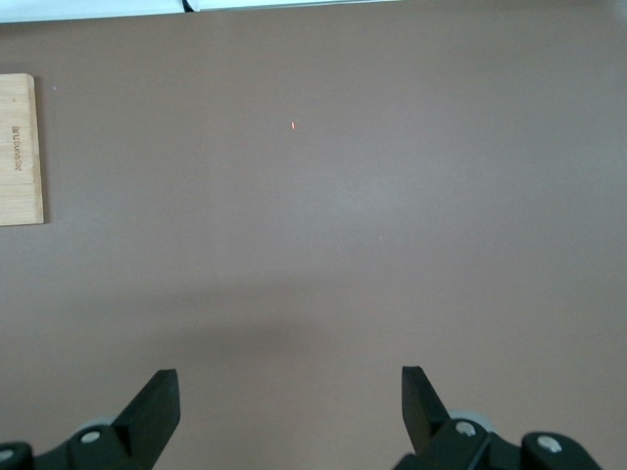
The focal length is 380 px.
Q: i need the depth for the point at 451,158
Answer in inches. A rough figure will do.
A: 24 in from the camera.
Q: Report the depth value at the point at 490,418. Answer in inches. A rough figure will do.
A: The point at 490,418 sits about 25 in away.
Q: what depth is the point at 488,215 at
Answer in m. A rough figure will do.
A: I'd estimate 0.62 m.
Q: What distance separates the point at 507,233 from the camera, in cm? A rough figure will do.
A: The depth is 62 cm.
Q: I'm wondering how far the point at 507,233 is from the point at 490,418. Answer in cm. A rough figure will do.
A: The distance is about 31 cm.
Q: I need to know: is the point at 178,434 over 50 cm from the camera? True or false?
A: true
